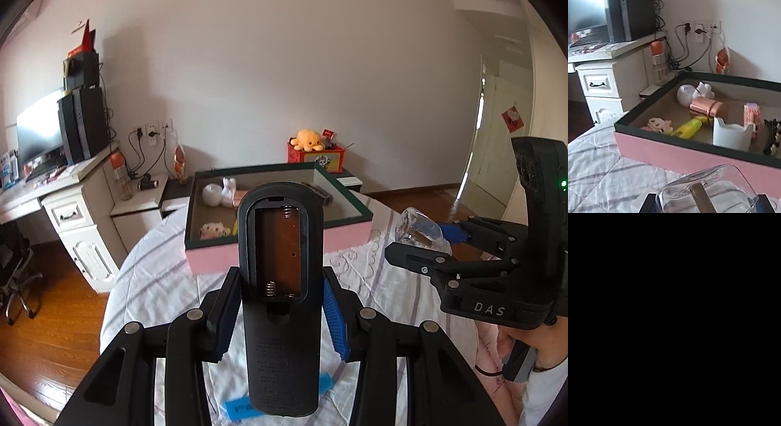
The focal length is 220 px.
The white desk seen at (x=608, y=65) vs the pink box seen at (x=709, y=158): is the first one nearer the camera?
no

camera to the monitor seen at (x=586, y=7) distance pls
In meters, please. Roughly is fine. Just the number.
1.48

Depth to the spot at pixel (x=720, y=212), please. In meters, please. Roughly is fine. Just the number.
0.10

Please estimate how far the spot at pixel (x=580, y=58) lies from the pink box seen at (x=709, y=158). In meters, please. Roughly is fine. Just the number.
1.13

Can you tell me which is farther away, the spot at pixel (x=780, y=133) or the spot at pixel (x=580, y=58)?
spot at pixel (x=580, y=58)

